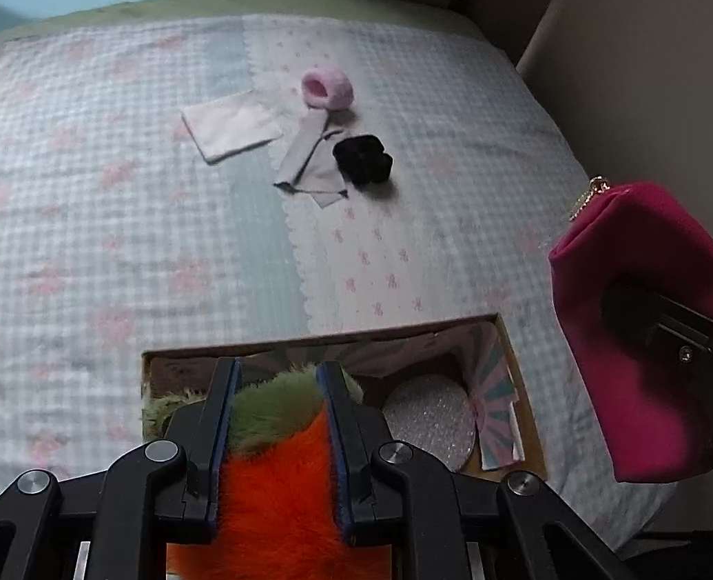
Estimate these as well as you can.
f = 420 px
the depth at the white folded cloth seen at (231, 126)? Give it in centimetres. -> Depth: 50.8 cm.
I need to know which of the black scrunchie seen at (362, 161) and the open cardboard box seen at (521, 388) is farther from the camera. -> The black scrunchie is further.
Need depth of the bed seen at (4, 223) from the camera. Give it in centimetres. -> I'd estimate 37.2 cm.
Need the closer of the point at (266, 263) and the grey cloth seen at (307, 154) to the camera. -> Should be the point at (266, 263).
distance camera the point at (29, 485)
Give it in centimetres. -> Estimated at 5.6 cm.
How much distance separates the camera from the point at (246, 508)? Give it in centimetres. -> Depth: 8.0 cm.
